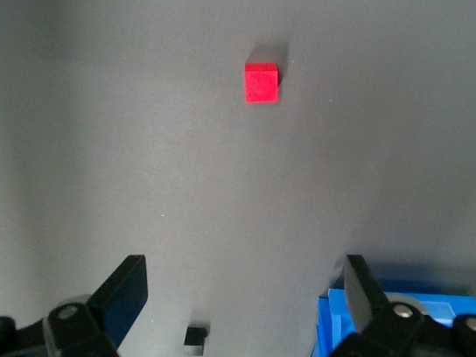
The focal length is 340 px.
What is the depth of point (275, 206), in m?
0.493
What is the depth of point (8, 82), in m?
0.396
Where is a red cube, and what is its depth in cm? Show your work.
Location: (260, 74)
Edge pixels: (261, 63), (261, 102)
Apparent span = 102 - 63 = 39 px
Real span ≈ 4.4 cm
Distance = focal length × real span / apparent span = 340 × 4.4 / 39 = 38.4 cm
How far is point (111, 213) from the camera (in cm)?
49.4
